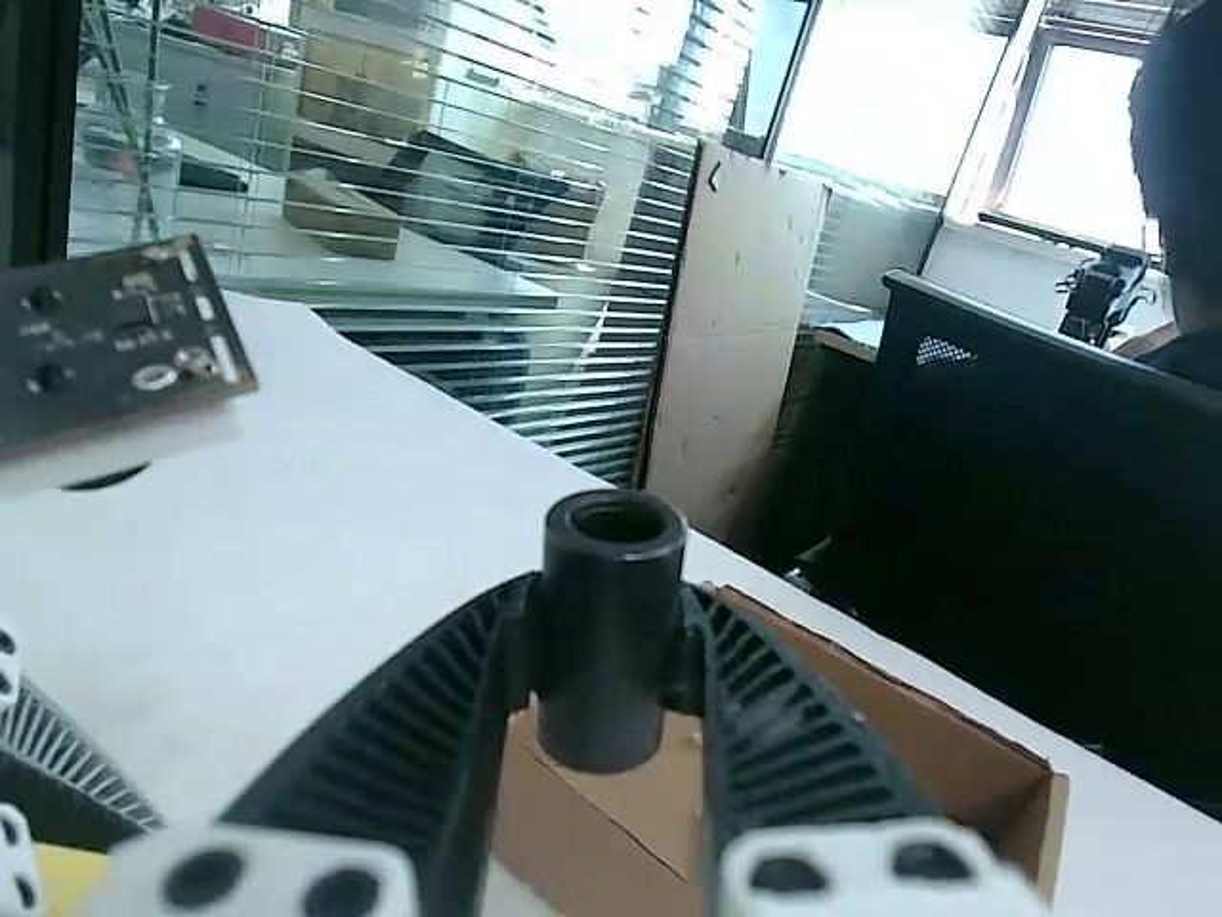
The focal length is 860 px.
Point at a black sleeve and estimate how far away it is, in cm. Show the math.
Location: (611, 644)
Opposite edges: (604, 774), (609, 490)
Apparent size = √((609 - 604)² + (774 - 490)²) = 284 px
True size ≈ 4.2 cm
Distance = focal length × true size / apparent size = 860 × 4.2 / 284 = 12.7 cm
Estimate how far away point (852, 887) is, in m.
0.073
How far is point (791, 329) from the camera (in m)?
1.552
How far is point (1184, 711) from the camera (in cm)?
60.3
